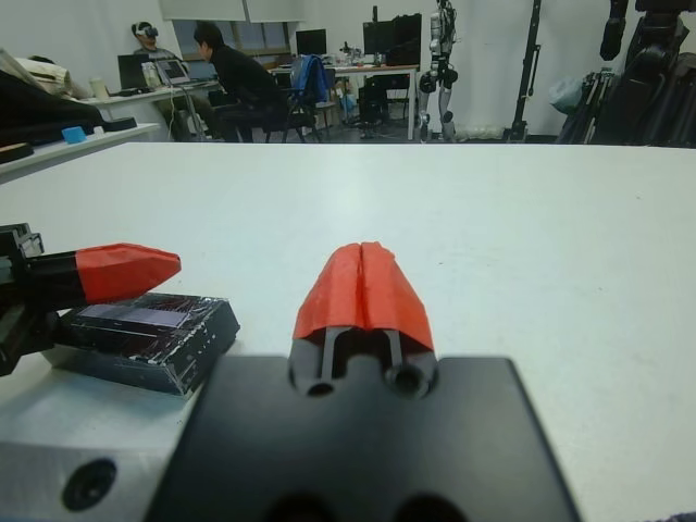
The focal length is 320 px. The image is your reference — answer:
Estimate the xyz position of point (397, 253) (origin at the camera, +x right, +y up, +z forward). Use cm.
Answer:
(3.5, 2.5, 29.1)

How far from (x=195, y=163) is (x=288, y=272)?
44.3cm

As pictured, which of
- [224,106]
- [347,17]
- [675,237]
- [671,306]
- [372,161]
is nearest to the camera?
[671,306]

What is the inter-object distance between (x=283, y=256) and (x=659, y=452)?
278mm

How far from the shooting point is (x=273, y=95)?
2003 mm

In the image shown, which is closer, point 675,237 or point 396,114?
point 675,237

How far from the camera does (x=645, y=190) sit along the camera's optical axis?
363mm

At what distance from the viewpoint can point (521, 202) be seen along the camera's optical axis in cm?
36.1

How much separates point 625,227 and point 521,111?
220.7 cm

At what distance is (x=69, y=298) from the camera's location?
0.166 metres

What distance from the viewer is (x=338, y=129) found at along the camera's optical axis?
3103 mm

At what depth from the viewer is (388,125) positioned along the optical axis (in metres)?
3.083

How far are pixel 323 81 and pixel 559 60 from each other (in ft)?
5.095

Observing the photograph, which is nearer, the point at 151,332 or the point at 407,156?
the point at 151,332

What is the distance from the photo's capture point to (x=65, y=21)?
79.13 inches

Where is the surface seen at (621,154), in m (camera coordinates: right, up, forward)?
(0.390, 0.188, 0.475)

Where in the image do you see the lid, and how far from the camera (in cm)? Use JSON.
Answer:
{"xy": [152, 330], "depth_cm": 18.5}

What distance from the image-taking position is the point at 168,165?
587 millimetres
